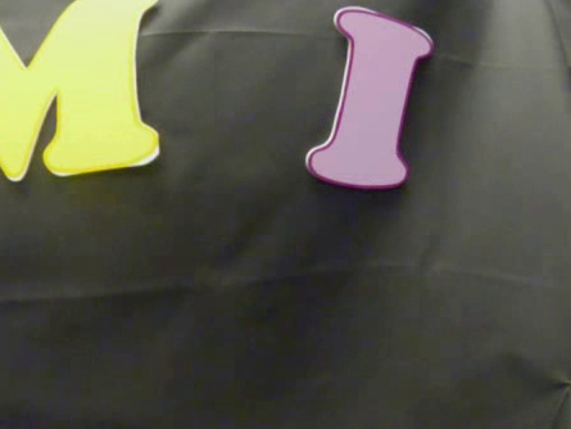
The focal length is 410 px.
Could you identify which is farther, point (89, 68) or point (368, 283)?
point (368, 283)

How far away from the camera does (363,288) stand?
0.55 metres

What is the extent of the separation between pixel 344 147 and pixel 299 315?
26.1 centimetres

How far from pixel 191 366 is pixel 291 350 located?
0.14 meters

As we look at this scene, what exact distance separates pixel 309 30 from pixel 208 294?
1.383 feet

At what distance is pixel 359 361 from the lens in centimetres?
55.4

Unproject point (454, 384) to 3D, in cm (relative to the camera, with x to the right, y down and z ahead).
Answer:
(25.4, 27.4, 52.2)

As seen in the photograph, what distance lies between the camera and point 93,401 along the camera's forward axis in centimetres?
49.9

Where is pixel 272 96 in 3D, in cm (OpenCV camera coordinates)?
(-1.6, -17.1, 50.1)

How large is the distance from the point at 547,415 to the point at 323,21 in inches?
27.02

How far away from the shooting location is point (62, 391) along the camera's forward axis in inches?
19.30

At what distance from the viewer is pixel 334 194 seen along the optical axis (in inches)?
20.92

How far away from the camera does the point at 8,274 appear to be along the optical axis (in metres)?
0.47

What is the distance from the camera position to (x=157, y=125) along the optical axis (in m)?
0.48

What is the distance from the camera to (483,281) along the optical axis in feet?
1.68

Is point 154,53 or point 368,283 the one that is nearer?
point 154,53

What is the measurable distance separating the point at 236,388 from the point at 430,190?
0.42 metres

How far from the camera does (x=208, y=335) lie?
1.704 feet

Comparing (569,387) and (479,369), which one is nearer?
(569,387)

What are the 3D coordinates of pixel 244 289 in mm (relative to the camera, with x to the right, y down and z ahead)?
(-53, 110, 522)

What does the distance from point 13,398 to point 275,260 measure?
480mm
